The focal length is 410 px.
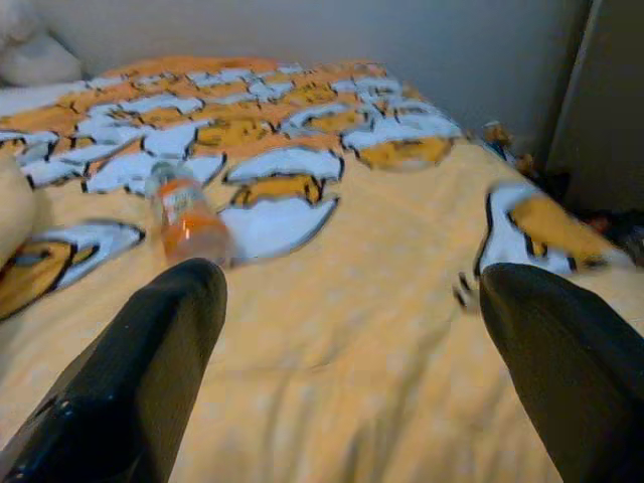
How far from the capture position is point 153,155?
585mm

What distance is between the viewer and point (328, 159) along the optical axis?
1.748 feet

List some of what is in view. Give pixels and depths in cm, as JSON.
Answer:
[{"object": "bottle", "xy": [185, 221], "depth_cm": 33.8}]

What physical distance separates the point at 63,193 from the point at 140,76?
770 mm

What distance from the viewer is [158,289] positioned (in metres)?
0.080

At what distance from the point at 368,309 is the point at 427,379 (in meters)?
0.064

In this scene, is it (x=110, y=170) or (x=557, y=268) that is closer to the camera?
(x=557, y=268)

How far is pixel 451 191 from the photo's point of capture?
436 mm

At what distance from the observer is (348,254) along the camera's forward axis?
13.86 inches

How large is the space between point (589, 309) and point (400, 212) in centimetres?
33.6

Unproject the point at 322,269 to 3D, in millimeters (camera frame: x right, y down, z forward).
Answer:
(1, 25, 337)

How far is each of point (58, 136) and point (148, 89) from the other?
352mm

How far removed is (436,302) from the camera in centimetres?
30.3

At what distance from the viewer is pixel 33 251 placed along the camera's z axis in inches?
14.25

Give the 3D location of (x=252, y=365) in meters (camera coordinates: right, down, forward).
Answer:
(-0.045, 0.083, 0.268)

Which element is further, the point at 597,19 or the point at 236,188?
the point at 597,19

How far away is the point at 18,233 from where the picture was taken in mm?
345

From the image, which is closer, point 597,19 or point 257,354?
point 257,354
